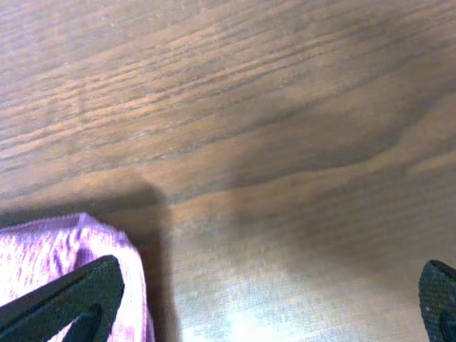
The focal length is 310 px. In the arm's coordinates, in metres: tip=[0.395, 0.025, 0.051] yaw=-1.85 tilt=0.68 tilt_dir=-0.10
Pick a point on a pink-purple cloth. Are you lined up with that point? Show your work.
Pink-purple cloth: at (20, 256)
Going straight down, the gripper lands at: (285, 269)
Error right in the picture ~ -0.149 m
Error up in the picture ~ 0.004 m
Picture right, in the arm's axes = (cos(yaw), sin(yaw)) = (cos(-1.85), sin(-1.85)) = (-0.276, -0.961)
Picture up, in the arm's axes = (-sin(yaw), cos(yaw)) = (0.961, -0.276)
Move = error right * picture right + error up * picture up = -0.149 * (-0.276, -0.961) + 0.004 * (0.961, -0.276) = (0.045, 0.142) m
Target = tip + move = (0.395, 0.025) + (0.045, 0.142) = (0.440, 0.167) m
Distance to move = sqrt(0.045**2 + 0.142**2) = 0.149 m
Lined up (within 0.02 m)? 0.149 >= 0.02, so no
